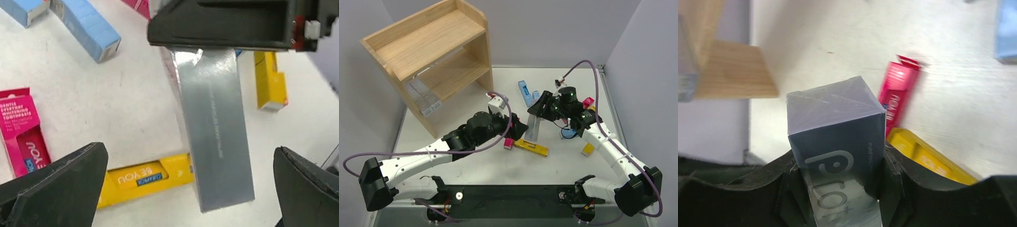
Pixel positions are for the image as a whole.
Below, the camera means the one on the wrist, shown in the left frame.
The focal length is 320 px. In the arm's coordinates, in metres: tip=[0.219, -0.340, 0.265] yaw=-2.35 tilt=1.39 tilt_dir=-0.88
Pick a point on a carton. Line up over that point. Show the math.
Carton: at (214, 121)
Going straight down, the gripper lands at: (86, 222)
Error right in the image ≈ 0.031 m
Error up in the image ≈ 0.036 m
Image right, in the arm's axes = (cos(yaw), sin(yaw)) = (cos(-2.35), sin(-2.35)) = (-0.703, -0.711)
Image up, in the arm's axes = (-sin(yaw), cos(yaw)) = (0.711, -0.703)
Move = error right × image right + error up × image up = 0.031 × (-0.703, -0.711) + 0.036 × (0.711, -0.703) = (0.004, -0.047) m
New position = tip + move = (0.219, -0.340) + (0.004, -0.047) = (0.223, -0.387) m
Distance to move = √(0.004² + (-0.047)²) = 0.047 m
Lined up already (within 0.02 m)? 0.047 ≥ 0.02, so no
